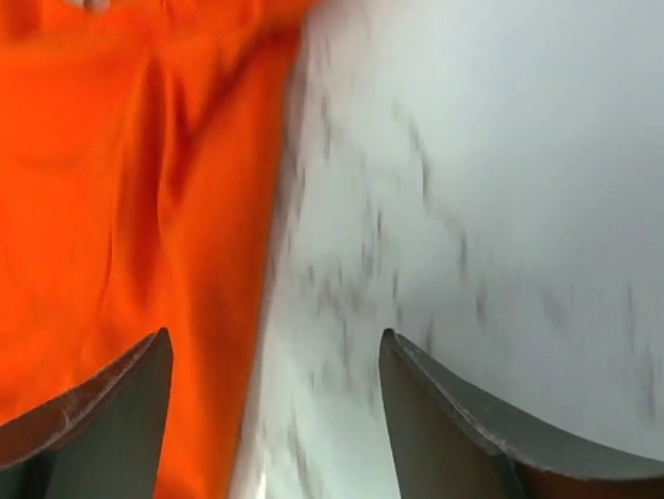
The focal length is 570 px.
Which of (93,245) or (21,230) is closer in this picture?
(93,245)

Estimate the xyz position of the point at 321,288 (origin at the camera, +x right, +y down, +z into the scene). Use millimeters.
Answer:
(-3, 12, 167)

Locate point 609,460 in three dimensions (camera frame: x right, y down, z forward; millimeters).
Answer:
(34, 26, 71)

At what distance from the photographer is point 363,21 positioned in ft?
0.537

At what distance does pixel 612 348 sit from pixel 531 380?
19 millimetres

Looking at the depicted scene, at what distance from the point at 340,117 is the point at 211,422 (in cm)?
9.9

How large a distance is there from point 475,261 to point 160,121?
102 millimetres

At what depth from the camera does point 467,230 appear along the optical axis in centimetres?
14.7

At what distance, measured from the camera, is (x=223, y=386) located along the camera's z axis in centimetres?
17.1

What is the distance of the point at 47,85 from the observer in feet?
0.665

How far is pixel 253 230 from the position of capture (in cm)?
16.9

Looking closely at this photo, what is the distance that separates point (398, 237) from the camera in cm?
15.6

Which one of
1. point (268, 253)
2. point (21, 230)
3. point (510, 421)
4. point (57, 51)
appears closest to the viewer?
point (510, 421)

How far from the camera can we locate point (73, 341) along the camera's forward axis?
202mm

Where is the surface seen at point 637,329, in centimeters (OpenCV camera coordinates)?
(6.6, 1.7, 12.8)

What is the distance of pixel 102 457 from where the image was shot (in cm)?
8.8

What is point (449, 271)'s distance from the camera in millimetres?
148

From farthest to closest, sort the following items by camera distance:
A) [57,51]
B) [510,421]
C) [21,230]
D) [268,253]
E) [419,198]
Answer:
[21,230]
[57,51]
[268,253]
[419,198]
[510,421]

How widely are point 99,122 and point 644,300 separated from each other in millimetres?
174

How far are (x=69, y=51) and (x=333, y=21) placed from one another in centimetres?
9.8

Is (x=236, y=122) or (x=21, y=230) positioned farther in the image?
(x=21, y=230)

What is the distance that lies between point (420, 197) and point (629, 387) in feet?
0.215
